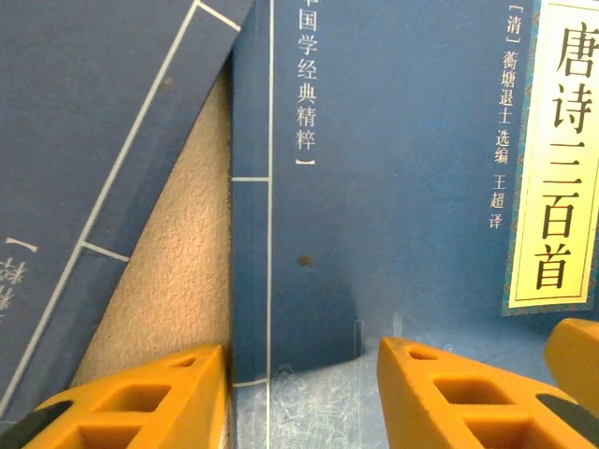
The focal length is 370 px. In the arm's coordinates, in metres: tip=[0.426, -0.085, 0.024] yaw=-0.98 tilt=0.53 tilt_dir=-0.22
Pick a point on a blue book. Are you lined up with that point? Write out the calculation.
Blue book: pixel (393, 187)
Spot straight below the gripper: (298, 355)
Error right in the image ≈ 0.023 m
Error up in the image ≈ 0.043 m
Image right, in the arm's axes = (cos(yaw), sin(yaw)) = (cos(-0.98), sin(-0.98)) = (0.557, -0.830)
Image up, in the arm's axes = (-sin(yaw), cos(yaw)) = (0.830, 0.557)
Move = error right × image right + error up × image up = 0.023 × (0.557, -0.830) + 0.043 × (0.830, 0.557) = (0.049, 0.005) m
Goal = tip + move = (0.426, -0.085) + (0.049, 0.005) = (0.475, -0.080) m
Distance to move = √(0.049² + 0.005²) = 0.049 m
Lined up (within 0.02 m)? 0.049 ≥ 0.02, so no
